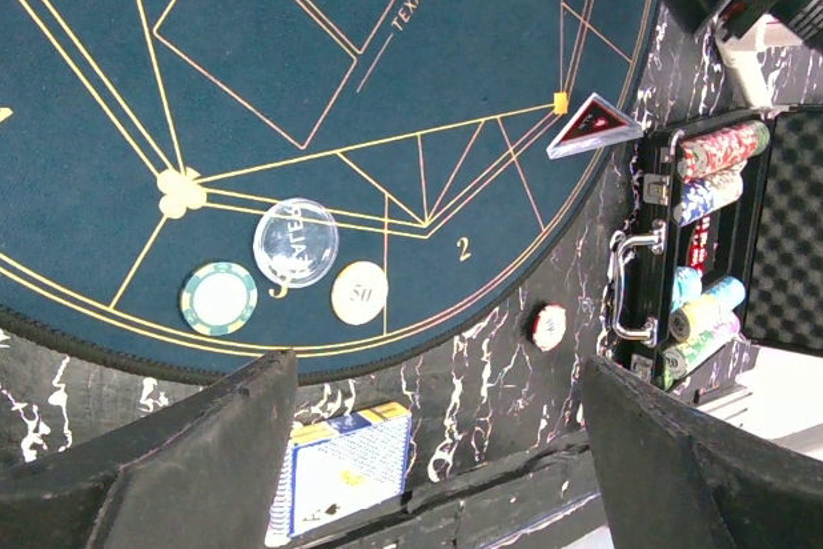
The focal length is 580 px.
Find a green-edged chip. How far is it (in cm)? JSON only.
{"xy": [217, 292], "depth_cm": 29.8}
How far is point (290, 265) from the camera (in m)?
0.324
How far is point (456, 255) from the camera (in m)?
0.413
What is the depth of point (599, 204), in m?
0.527
